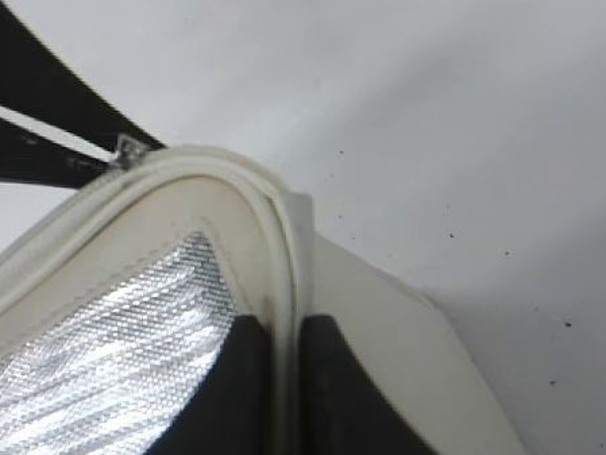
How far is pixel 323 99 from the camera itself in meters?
0.269

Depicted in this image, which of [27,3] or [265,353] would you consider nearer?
[265,353]

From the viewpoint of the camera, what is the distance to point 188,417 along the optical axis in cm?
8.5

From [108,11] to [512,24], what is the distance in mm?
204

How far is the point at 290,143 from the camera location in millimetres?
272

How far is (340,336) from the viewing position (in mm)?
109

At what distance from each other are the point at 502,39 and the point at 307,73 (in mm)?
78

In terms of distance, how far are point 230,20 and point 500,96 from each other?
0.426ft

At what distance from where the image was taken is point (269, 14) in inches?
11.45

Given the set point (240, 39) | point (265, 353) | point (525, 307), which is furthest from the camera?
point (240, 39)

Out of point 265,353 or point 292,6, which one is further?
point 292,6

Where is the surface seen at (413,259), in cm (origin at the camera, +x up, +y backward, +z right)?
(-1.2, -23.8, 4.0)

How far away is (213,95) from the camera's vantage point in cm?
29.6

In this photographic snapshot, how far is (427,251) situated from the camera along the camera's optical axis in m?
0.236

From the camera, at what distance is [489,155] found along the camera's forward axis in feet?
0.764

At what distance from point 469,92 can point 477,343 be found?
0.294 ft

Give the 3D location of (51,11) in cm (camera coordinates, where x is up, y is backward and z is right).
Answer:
(11.7, -36.0, -13.6)

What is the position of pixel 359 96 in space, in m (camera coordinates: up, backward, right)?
(0.052, -0.261, 0.022)

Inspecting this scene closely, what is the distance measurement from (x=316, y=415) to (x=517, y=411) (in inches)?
5.77

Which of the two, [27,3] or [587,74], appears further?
[27,3]

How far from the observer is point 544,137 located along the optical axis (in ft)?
0.740

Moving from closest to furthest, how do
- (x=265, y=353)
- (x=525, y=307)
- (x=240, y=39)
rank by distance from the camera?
1. (x=265, y=353)
2. (x=525, y=307)
3. (x=240, y=39)
